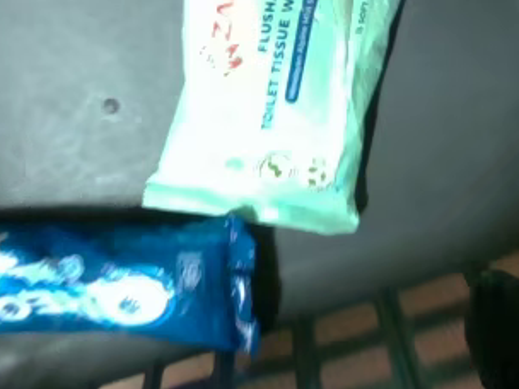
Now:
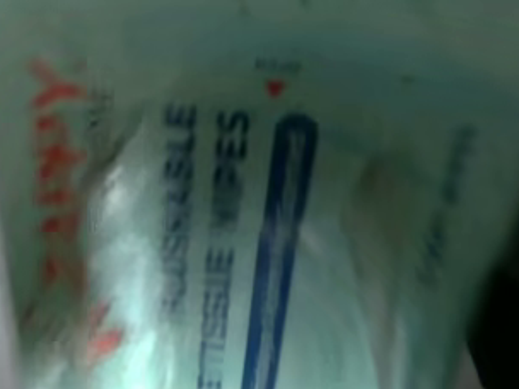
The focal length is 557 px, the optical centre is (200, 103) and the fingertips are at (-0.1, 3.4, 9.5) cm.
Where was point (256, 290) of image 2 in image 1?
[296, 37]
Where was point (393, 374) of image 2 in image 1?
[347, 74]
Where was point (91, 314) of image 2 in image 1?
[230, 49]
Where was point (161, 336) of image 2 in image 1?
[257, 60]
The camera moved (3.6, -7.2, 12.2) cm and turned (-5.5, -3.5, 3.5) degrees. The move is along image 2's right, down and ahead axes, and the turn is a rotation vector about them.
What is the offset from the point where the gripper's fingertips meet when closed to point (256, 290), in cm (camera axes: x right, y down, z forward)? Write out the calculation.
In image 1: (296, 37)
Lens distortion: small
With the camera's turn undone = (296, 37) rotated by (5.5, 3.5, -3.5) degrees = (327, -26)
Disparity in y = -26 − 290 = -316 px
Pixels from centre = -26 − 103 = -129 px
Depth = (focal length × move down − pixels from centre × move ahead) / disparity = (557 × (-7.2) − (-129) × 12.2) / (-316) = (-4010.4 − (-1573.8)) / (-316) = -2436.6 / (-316) = 7.7 cm
Right of the camera = (x − centre x) × depth / focal length = (256 − 200) × 7.7 / 557 = 0.8 cm
Down from the camera = (y − centre y) × depth / focal length = (290 − 103) × 7.7 / 557 = 2.6 cm
Offset = (right, down, depth) − fingertips = (0.8, 2.6, 7.7) − (-0.1, 3.4, 9.5) = (0.9, -0.8, -1.8) cm
Is that point where the fingertips would close? maybe
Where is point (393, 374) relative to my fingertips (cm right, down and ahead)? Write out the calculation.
In image 1: (347, 74)
Lens distortion: small
With the camera's turn undone = (347, 74) rotated by (5.5, 3.5, -3.5) degrees = (382, 9)
Disparity in y = 9 − 374 = -365 px
Pixels from centre = 9 − 103 = -94 px
Depth = (focal length × move down − pixels from centre × move ahead) / disparity = (557 × (-7.2) − (-94) × 12.2) / (-365) = (-4010.4 − (-1146.8)) / (-365) = -2863.6 / (-365) = 7.8 cm
Right of the camera = (x − centre x) × depth / focal length = (393 − 200) × 7.8 / 557 = 2.7 cm
Down from the camera = (y − centre y) × depth / focal length = (374 − 103) × 7.8 / 557 = 3.8 cm
Offset = (right, down, depth) − fingertips = (2.7, 3.8, 7.8) − (-0.1, 3.4, 9.5) = (2.8, 0.4, -1.7) cm
Is that point where the fingertips would close? maybe
